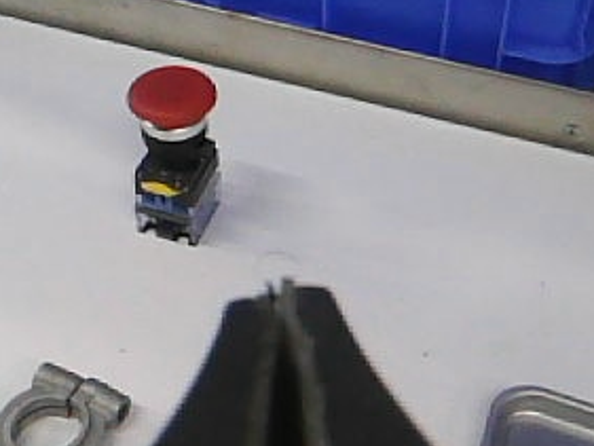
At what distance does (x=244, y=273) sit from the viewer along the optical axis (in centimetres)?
47.2

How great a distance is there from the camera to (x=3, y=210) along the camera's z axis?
19.49 inches

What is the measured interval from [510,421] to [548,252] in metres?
0.099

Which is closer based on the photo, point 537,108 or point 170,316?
point 170,316

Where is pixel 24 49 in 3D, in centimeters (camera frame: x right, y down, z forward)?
(-15.6, -9.9, 58.5)

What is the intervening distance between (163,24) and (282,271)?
18.0 centimetres

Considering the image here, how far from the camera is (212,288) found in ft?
1.524

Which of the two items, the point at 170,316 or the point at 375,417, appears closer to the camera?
the point at 375,417

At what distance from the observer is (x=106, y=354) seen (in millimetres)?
439

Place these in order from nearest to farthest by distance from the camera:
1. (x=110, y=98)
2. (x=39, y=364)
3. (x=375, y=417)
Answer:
1. (x=375, y=417)
2. (x=39, y=364)
3. (x=110, y=98)

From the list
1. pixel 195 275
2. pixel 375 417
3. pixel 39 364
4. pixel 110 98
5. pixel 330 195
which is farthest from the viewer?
pixel 110 98

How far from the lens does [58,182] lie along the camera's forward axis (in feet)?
1.670

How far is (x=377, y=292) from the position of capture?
467 mm

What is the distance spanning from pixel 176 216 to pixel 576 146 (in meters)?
0.212

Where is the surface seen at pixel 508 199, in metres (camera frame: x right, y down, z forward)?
(0.102, -0.012, 0.510)

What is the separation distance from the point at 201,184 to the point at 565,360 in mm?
171

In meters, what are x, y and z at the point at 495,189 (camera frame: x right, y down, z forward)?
(0.097, -0.017, 0.516)

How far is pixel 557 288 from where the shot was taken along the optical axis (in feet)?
1.548

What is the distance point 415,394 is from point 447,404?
1.3cm

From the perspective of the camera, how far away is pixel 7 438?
1.296 ft

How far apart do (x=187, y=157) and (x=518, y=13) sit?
0.587 ft

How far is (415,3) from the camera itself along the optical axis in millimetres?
517
